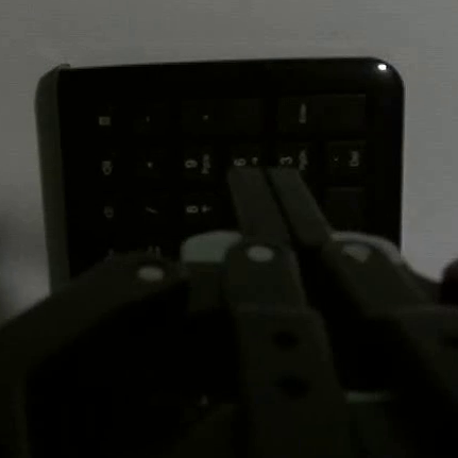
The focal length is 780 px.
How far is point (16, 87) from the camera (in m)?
0.34
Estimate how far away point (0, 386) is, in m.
0.10
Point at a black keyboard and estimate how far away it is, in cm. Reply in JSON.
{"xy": [166, 122], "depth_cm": 31.2}
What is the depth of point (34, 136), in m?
0.34
